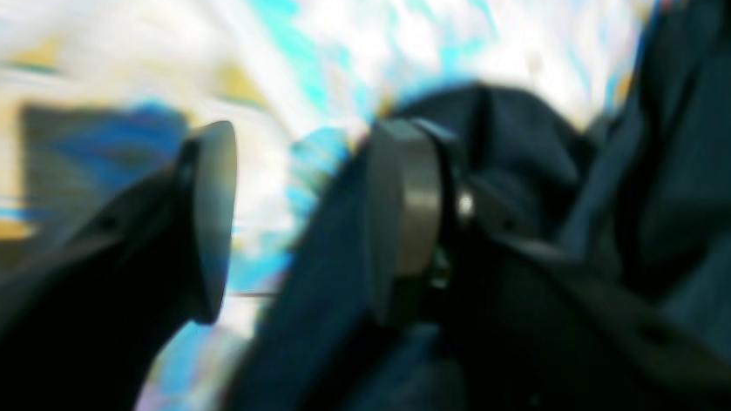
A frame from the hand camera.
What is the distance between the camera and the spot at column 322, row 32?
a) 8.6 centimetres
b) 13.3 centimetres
b

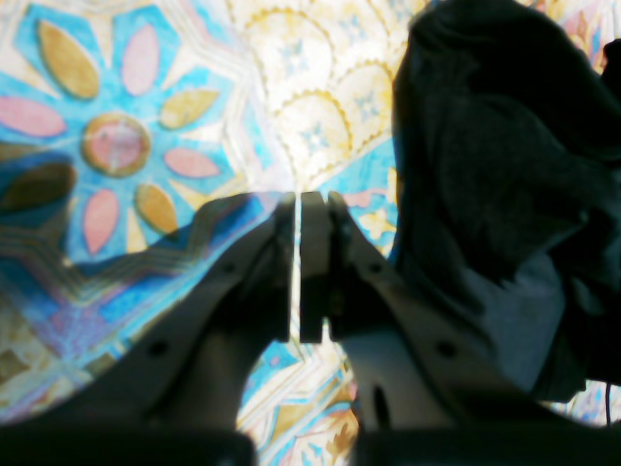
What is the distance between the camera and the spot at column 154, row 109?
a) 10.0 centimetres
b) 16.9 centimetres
a

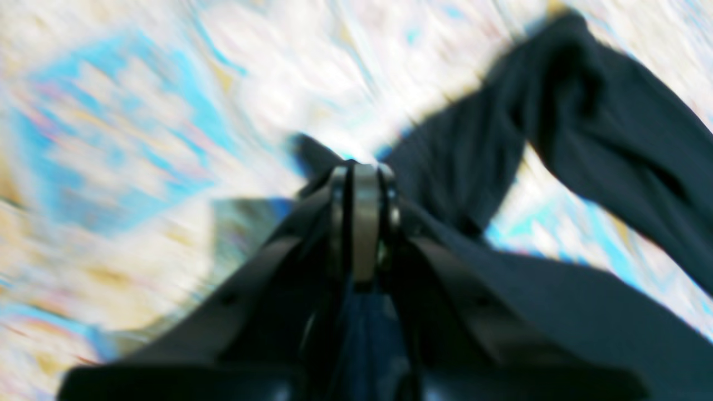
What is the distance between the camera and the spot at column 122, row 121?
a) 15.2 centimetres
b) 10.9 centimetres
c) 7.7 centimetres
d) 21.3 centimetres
a

